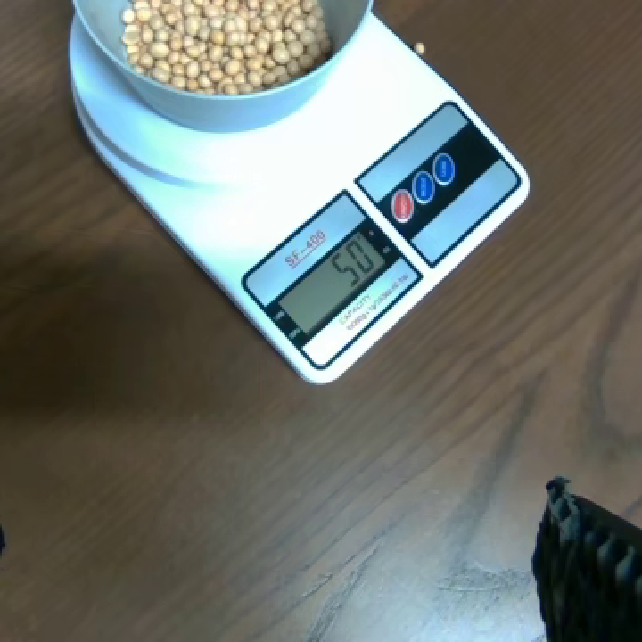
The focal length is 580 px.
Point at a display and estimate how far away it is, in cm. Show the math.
Location: (348, 268)
Edges: (292, 319), (373, 247)
Size in the image = sqrt((373 - 292)**2 + (319 - 247)**2) = 108 px
True size ~ 5.2 cm
Distance = focal length * true size / size in the image = 580 * 5.2 / 108 = 27.9 cm
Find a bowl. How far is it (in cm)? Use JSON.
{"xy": [214, 113], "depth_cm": 22.8}
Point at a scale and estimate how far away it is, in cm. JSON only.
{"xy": [329, 207], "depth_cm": 27.0}
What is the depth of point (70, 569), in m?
0.25
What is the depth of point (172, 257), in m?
0.28
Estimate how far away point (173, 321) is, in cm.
27.7
